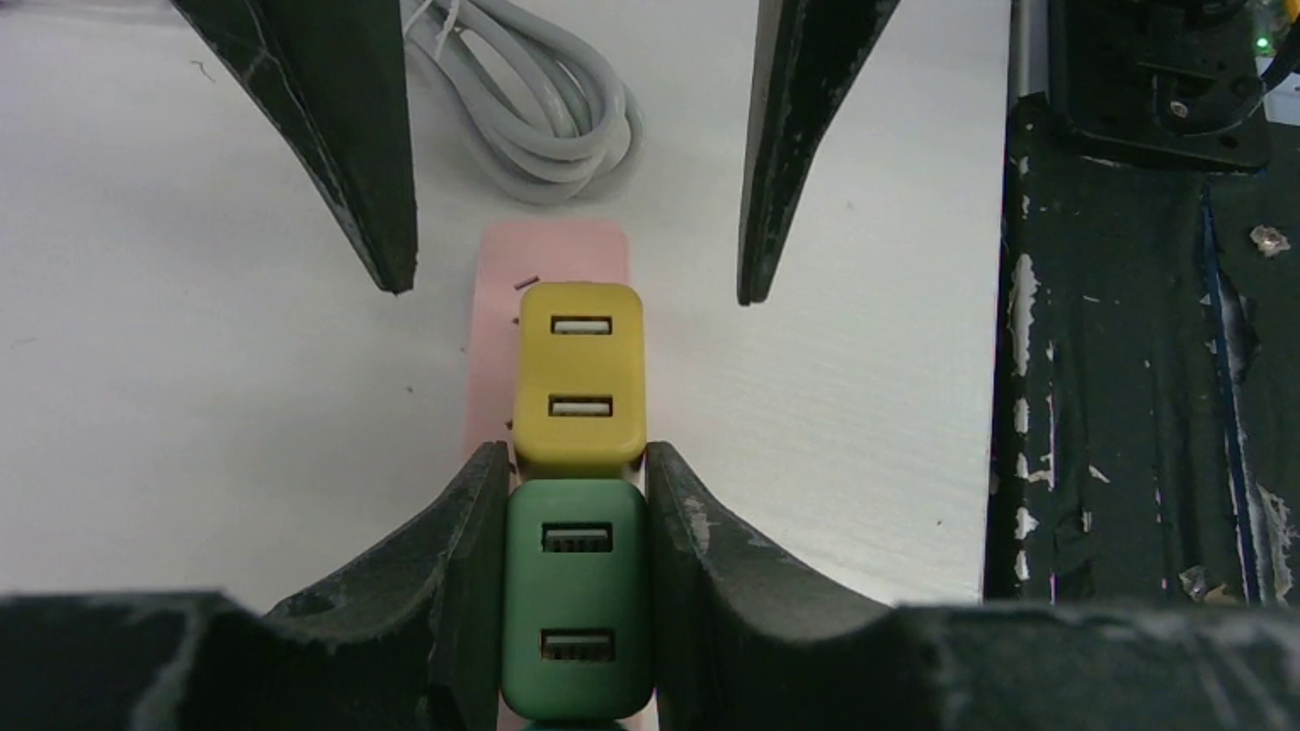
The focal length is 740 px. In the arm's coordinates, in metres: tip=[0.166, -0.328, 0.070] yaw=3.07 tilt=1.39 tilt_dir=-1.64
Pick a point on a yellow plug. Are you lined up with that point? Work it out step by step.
Yellow plug: at (581, 422)
Spot straight below the gripper: (580, 458)
Error right in the picture: about 0.001 m
Error up in the picture: about 0.002 m
Picture right, in the arm's axes = (cos(yaw), sin(yaw)) = (cos(3.07), sin(3.07)) = (-0.997, 0.072)
Picture up, in the arm's axes = (-sin(yaw), cos(yaw)) = (-0.072, -0.997)
Move = error right * picture right + error up * picture up = 0.001 * (-0.997, 0.072) + 0.002 * (-0.072, -0.997) = (-0.001, -0.002) m
New position = tip + move = (0.166, -0.328) + (-0.001, -0.002) = (0.165, -0.330) m
Distance to move = sqrt((-0.001)^2 + (-0.002)^2) = 0.002 m
Lined up (within 0.02 m)? 0.002 < 0.02, so yes
